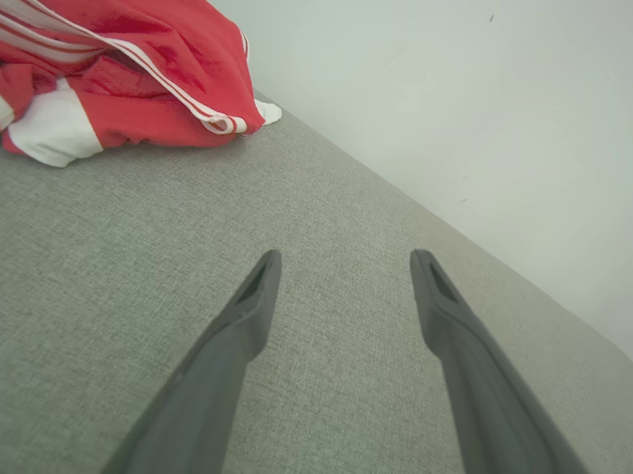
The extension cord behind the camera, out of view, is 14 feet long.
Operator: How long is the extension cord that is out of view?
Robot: The extension cord is 14 feet long.
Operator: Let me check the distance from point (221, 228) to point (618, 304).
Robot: 91.7 centimetres.
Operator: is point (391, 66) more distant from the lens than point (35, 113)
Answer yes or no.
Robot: Yes.
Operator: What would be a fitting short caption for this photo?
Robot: Gripper over a grey surface near a red and white garment
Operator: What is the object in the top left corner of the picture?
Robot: It is a crumpled red piece of clothing with white trim.
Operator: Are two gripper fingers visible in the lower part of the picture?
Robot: Yes, two are visible
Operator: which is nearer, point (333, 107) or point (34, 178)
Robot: Point (34, 178).
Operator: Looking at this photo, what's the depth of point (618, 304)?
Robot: 67.9 centimetres.
